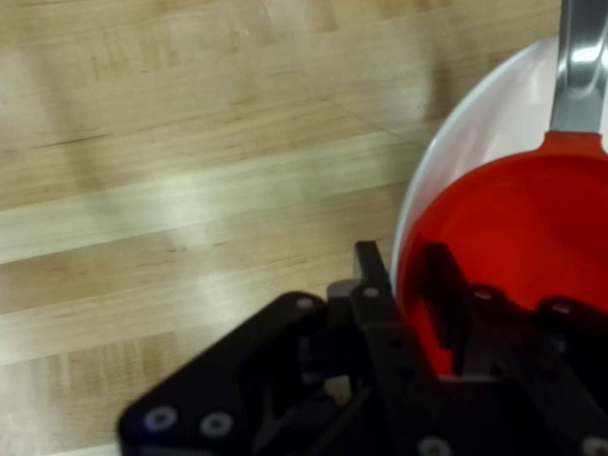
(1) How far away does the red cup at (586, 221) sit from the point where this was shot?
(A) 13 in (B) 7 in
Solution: B
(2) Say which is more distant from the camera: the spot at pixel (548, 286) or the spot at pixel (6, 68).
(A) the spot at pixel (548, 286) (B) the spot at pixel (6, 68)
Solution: B
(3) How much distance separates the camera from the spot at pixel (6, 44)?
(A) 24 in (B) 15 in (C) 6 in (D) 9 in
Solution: D
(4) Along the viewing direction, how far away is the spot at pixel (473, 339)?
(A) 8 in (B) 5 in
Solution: B
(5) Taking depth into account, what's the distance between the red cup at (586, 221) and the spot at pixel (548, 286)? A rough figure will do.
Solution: 1 in.
